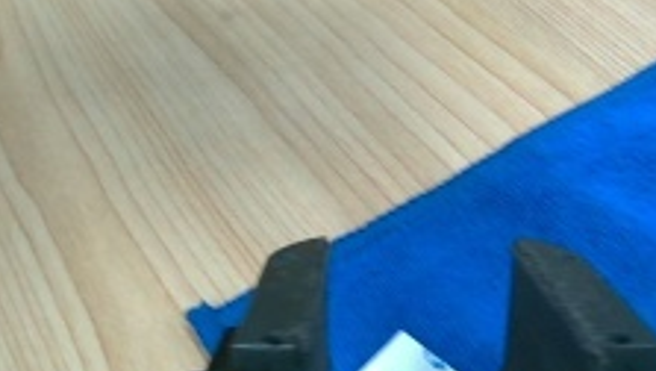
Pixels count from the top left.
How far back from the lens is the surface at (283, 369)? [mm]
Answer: approx. 71 mm
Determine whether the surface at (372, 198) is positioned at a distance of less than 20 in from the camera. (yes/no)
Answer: yes
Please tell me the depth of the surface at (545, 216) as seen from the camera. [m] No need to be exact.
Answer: approx. 0.16 m
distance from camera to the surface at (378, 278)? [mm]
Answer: approx. 153 mm
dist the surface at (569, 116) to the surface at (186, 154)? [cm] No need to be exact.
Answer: approx. 11 cm
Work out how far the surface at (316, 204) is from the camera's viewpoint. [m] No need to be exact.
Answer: approx. 0.17 m
